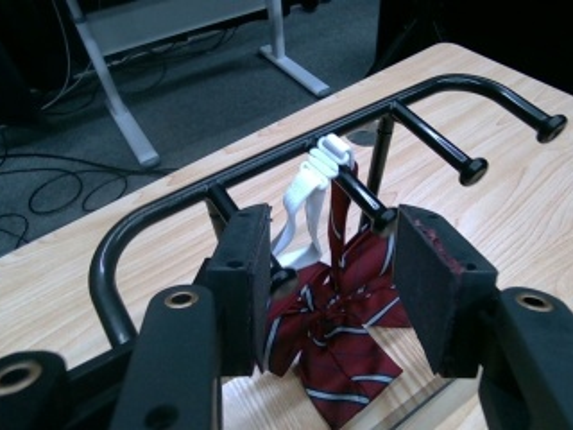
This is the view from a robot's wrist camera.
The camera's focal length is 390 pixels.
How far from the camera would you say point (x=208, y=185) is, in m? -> About 0.145 m from the camera.
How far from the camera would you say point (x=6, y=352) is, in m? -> About 0.308 m from the camera.
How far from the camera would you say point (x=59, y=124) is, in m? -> About 1.588 m from the camera.
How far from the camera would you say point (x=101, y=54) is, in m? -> About 1.396 m from the camera.
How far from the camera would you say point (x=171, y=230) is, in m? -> About 0.378 m from the camera.
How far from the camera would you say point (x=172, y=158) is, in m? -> About 1.419 m from the camera.
